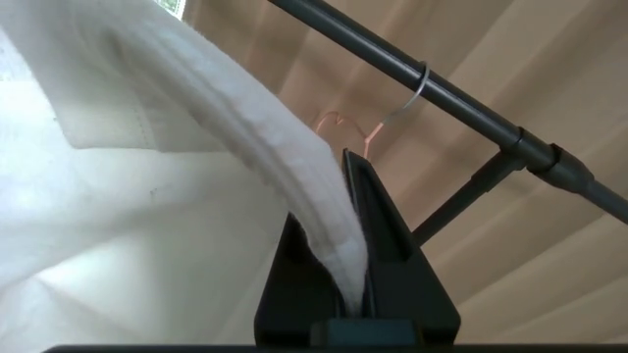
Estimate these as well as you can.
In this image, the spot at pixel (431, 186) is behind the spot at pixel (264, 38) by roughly 9 centimetres.
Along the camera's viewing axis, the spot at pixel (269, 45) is 53 centimetres out.
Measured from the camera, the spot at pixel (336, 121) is 59 centimetres away.
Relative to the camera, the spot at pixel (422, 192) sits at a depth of 63 centimetres.
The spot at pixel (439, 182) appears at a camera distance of 61 centimetres.
